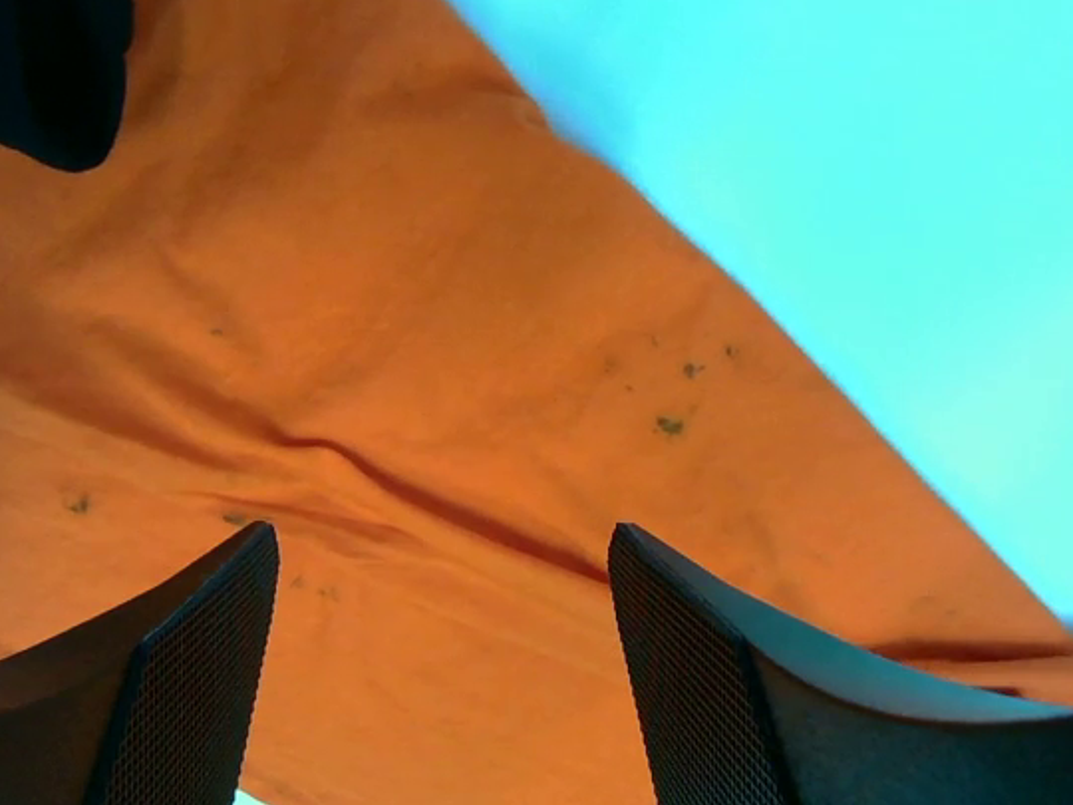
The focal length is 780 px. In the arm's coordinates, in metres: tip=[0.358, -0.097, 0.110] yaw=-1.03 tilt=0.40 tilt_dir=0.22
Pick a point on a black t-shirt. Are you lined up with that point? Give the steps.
Black t-shirt: pixel (0, 54)
Spot straight below the gripper: (401, 356)
Offset right in the image ~ -0.075 m
Offset up in the image ~ 0.083 m
Image right, in the arm's axes = (cos(yaw), sin(yaw)) = (cos(-1.03), sin(-1.03)) = (0.515, -0.857)
Image up, in the arm's axes = (-sin(yaw), cos(yaw)) = (0.857, 0.515)
Move = offset right * image right + offset up * image up = -0.075 * (0.515, -0.857) + 0.083 * (0.857, 0.515) = (0.033, 0.107) m
Target = tip + move = (0.358, -0.097) + (0.033, 0.107) = (0.391, 0.010) m
Length of the move = sqrt(0.033**2 + 0.107**2) = 0.112 m
Lined up (within 0.02 m)? 0.112 >= 0.02, so no
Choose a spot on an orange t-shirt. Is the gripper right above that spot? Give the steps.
Orange t-shirt: pixel (340, 305)
Spot straight below the gripper: (401, 356)
Offset right in the image ~ -0.017 m
Offset up in the image ~ 0.016 m
Image right, in the arm's axes = (cos(yaw), sin(yaw)) = (cos(-1.03), sin(-1.03)) = (0.515, -0.857)
Image up, in the arm's axes = (-sin(yaw), cos(yaw)) = (0.857, 0.515)
Move = offset right * image right + offset up * image up = -0.017 * (0.515, -0.857) + 0.016 * (0.857, 0.515) = (0.005, 0.023) m
Target = tip + move = (0.358, -0.097) + (0.005, 0.023) = (0.363, -0.074) m
Length of the move = sqrt(0.005**2 + 0.023**2) = 0.024 m
Lined up (within 0.02 m)? 0.024 >= 0.02, so no
